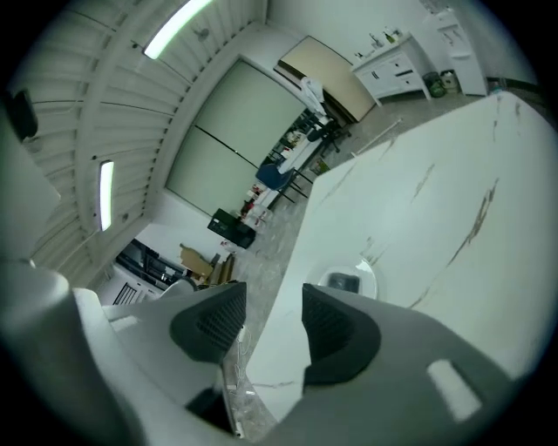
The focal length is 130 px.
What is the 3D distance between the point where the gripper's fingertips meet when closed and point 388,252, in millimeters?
213

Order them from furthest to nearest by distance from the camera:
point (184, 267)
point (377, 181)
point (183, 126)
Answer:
point (184, 267) > point (183, 126) > point (377, 181)

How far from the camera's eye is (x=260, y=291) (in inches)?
72.06

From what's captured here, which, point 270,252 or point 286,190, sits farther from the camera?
point 286,190

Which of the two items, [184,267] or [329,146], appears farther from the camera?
[184,267]

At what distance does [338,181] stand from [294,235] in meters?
1.532

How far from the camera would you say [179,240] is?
3630 millimetres

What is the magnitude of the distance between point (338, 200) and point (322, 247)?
146mm

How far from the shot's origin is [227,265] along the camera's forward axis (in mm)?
3580

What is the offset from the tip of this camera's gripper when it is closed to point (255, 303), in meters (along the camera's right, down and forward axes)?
(-0.303, 1.184, 1.655)

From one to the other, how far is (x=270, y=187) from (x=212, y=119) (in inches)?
86.63

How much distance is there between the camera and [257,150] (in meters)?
2.844

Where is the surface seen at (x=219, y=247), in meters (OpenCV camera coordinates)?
(-1.748, 0.842, 3.848)

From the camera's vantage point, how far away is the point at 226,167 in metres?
2.949

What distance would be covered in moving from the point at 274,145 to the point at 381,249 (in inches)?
125.86

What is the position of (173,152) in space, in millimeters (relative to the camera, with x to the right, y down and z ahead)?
(-2423, -1601, 2440)

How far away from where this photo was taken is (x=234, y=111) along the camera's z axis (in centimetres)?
236.4

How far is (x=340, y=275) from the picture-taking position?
0.227m

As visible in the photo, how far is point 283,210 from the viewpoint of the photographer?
2645 mm

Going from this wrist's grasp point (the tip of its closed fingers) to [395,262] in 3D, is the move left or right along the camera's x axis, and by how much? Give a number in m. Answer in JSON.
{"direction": "right", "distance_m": 0.199}

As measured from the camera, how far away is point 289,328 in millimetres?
257

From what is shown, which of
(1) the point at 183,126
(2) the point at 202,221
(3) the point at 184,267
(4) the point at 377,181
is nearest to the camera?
(4) the point at 377,181

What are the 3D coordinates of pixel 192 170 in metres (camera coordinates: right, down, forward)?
(-2.098, -1.266, 2.873)

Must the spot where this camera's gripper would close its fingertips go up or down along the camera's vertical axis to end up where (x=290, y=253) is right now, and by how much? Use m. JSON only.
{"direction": "down", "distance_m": 0.385}

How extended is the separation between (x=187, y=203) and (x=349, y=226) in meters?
3.934

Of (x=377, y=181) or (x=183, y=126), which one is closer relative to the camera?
(x=377, y=181)

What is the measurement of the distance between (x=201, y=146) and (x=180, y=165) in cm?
76.3
